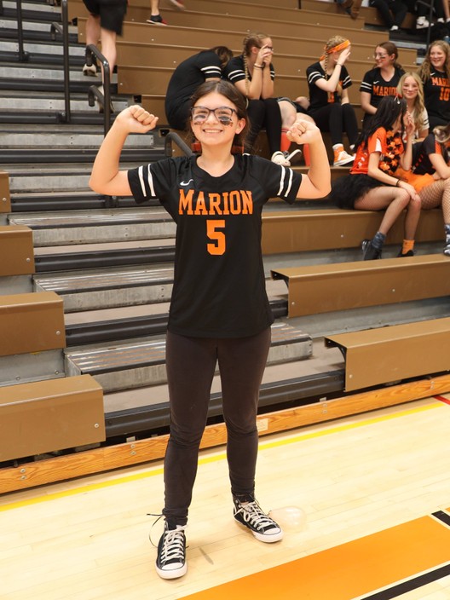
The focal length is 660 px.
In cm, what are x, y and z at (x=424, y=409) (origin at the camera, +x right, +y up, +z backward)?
(87, -48, -286)

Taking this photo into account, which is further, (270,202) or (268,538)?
(270,202)

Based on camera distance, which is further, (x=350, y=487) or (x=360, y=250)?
(x=360, y=250)

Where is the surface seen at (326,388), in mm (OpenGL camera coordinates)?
(420, -364, -2705)

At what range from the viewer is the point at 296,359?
2904mm

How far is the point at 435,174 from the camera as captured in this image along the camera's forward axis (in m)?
3.75

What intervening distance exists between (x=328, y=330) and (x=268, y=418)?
32.5 inches

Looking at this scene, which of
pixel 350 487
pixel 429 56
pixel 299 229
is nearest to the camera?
pixel 350 487

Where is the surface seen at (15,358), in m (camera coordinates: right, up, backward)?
(-0.78, -0.22, -2.46)

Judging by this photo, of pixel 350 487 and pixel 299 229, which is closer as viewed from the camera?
pixel 350 487

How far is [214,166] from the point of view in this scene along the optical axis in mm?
1574

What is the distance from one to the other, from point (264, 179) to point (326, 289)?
157 cm

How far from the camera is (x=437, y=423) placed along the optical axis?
2.71 meters

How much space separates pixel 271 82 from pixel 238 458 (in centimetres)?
265

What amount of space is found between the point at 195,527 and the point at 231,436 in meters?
0.37

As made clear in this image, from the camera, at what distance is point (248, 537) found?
1.92 meters

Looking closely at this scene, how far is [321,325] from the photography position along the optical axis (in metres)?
3.21

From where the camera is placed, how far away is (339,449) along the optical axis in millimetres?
2473

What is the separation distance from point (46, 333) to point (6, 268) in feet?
1.48

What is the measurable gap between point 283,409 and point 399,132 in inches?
73.6

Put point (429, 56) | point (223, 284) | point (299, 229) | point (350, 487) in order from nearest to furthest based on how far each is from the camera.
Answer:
point (223, 284) < point (350, 487) < point (299, 229) < point (429, 56)

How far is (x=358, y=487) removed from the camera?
7.24ft

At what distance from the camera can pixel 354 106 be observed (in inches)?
180
